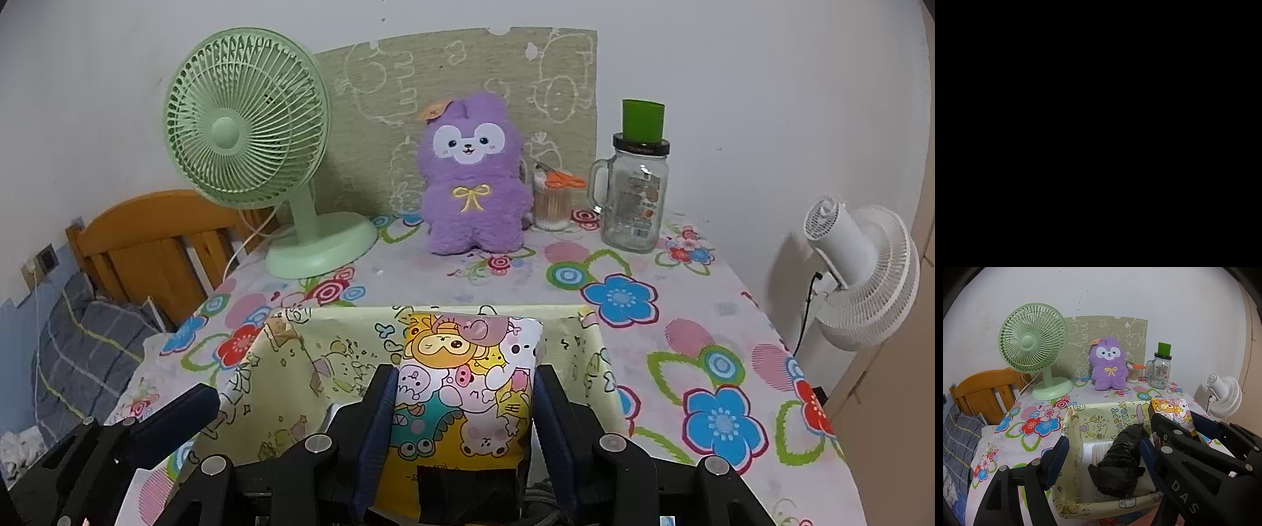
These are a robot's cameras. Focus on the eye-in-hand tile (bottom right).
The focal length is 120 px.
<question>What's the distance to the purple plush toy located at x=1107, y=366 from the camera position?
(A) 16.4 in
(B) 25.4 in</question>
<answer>A</answer>
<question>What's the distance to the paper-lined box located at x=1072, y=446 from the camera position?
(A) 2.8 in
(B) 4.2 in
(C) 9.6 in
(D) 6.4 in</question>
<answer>D</answer>
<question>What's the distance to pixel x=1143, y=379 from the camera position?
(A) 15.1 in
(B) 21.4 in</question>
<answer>B</answer>
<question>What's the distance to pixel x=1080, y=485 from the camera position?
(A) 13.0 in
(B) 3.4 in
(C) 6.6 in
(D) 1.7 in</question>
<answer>C</answer>
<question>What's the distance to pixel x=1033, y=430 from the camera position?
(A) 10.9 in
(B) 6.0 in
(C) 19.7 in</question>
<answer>A</answer>
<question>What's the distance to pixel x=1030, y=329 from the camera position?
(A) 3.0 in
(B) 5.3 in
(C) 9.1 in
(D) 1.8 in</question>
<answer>C</answer>
